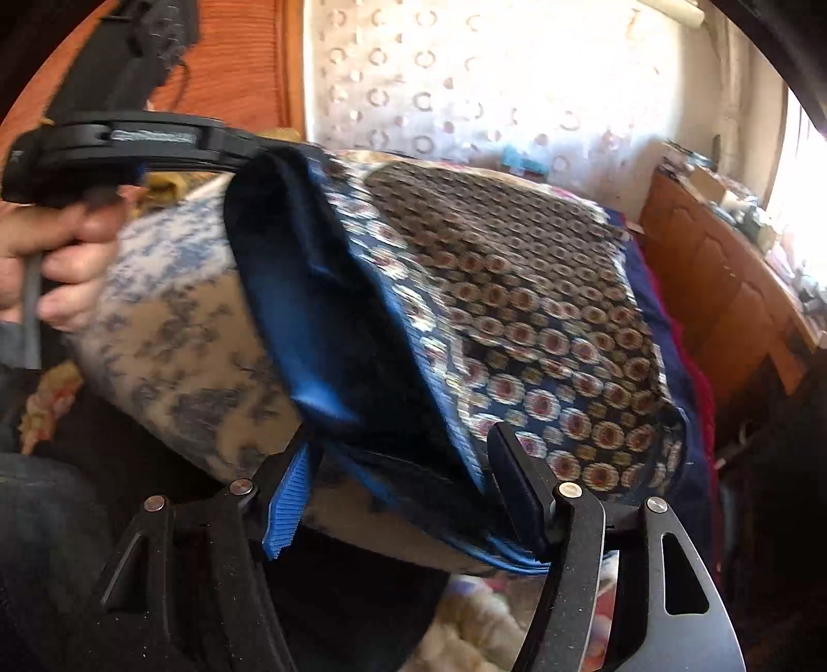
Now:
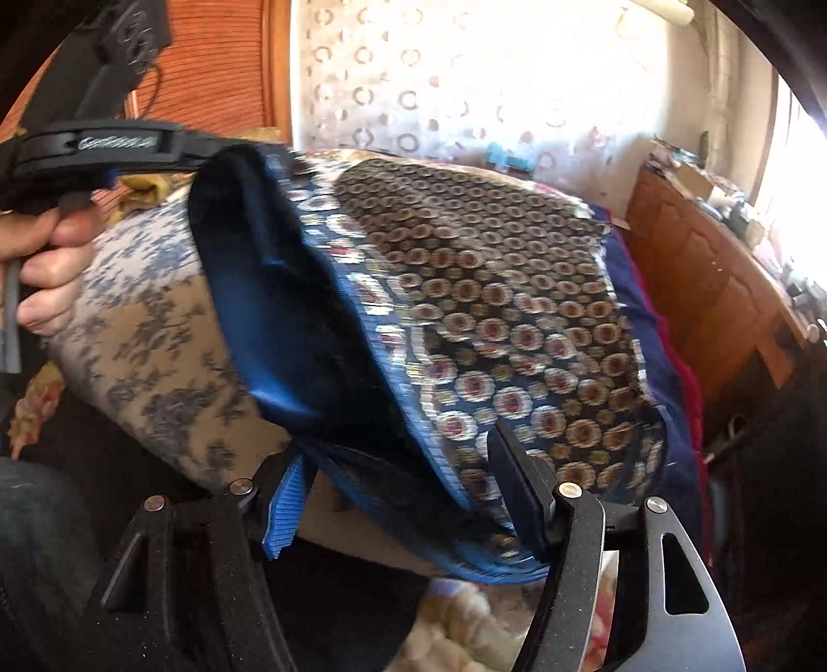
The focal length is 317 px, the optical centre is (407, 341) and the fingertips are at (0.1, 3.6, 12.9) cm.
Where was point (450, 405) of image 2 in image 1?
[482, 407]
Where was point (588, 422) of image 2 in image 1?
[612, 424]
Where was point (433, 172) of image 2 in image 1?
[455, 175]
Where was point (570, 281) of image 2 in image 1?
[592, 287]
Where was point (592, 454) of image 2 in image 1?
[615, 455]
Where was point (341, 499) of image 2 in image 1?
[373, 502]
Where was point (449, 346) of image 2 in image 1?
[481, 349]
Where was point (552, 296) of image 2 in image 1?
[577, 301]
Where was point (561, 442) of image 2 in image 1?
[587, 444]
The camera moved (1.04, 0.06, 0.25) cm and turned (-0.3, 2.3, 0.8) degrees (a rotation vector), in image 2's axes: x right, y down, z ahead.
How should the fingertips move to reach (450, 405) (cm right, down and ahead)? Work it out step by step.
In image 1: (482, 407)
Lens distortion: too large to triangulate
Depth by eye ≈ 14.1 cm
Right of the camera = (x − centre x) × depth / focal length = (450 − 407) × 14.1 / 317 = 1.9 cm
Down from the camera = (y − centre y) × depth / focal length = (405 − 341) × 14.1 / 317 = 2.8 cm
From the fingertips = (right, down, depth) − fingertips = (1.9, 2.8, 14.1) − (0.1, 3.6, 12.9) = (1.8, -0.8, 1.2) cm
Between the fingers? maybe
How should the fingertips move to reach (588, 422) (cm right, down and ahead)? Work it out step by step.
In image 1: (612, 424)
Lens distortion: too large to triangulate
Depth by eye ≈ 13.4 cm
Right of the camera ≈ 9.0 cm
Down from the camera ≈ 4.0 cm
From the fingertips = (right, down, depth) − fingertips = (9.0, 4.0, 13.4) − (0.1, 3.6, 12.9) = (8.9, 0.4, 0.5) cm
Between the fingers? no
